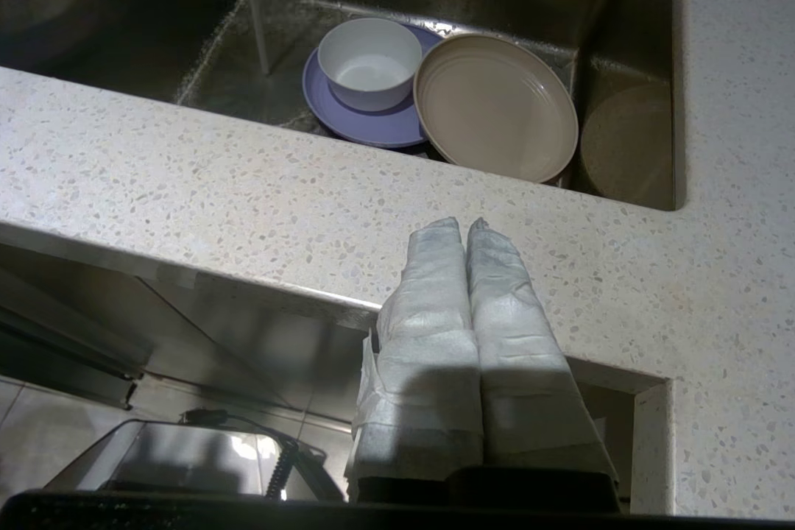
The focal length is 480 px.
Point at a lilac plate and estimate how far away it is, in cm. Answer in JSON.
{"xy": [388, 129], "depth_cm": 52.6}
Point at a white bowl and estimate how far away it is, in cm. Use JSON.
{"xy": [369, 50], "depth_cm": 55.6}
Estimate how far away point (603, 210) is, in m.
0.26
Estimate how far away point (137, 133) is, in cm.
26.9
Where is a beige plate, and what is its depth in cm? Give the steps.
Position in the image: (496, 111)
Edges: (414, 87), (577, 123)
Size in the image = √((577 − 414)² + (123 − 87)²) = 167 px
Physical size ≈ 17.7 cm
Depth = focal length × physical size ÷ size in the image = 480 × 17.7 ÷ 167 = 50.9 cm
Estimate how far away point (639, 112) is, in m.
0.35
